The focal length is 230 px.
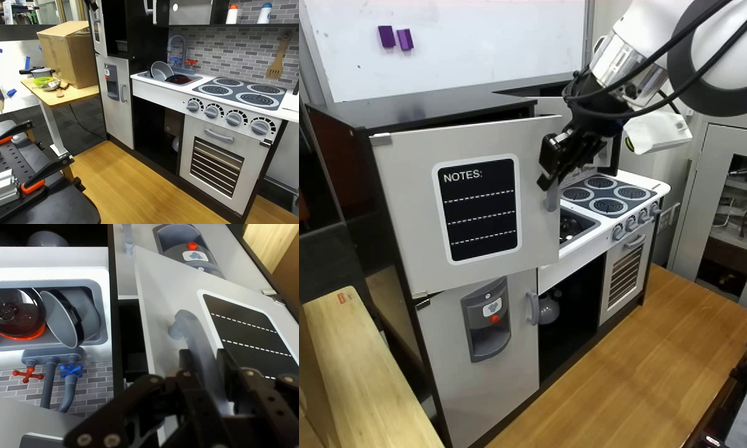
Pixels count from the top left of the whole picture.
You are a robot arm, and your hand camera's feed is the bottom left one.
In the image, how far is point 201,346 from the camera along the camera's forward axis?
0.519ft

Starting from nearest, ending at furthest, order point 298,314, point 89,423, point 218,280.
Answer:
point 89,423
point 218,280
point 298,314

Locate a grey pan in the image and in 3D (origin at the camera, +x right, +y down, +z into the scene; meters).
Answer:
[58, 320], at (-0.187, -0.032, 0.485)

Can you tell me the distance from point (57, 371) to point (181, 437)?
0.508 metres

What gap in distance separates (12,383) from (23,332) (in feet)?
0.532

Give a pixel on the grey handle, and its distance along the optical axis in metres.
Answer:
[199, 340], 0.162 metres

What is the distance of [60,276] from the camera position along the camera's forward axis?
401 mm

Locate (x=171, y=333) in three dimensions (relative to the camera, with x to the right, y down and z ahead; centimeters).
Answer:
(1.9, -0.2, 19.5)

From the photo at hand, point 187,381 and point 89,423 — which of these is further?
point 187,381

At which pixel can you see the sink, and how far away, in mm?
(21, 346), 523 mm

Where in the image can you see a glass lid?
[8,312]

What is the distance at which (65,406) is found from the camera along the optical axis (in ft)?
1.425

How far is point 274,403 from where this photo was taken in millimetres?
92

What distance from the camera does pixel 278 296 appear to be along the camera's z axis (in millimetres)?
382

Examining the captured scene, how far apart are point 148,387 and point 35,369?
50.3 centimetres

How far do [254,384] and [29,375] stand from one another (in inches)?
19.84

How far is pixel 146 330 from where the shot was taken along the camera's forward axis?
18.8 centimetres

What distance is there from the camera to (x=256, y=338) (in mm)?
258

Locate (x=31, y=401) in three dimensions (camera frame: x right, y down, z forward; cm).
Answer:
(-26.9, 15.0, 54.3)

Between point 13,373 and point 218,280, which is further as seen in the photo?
point 13,373

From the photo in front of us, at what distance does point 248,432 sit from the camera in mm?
85
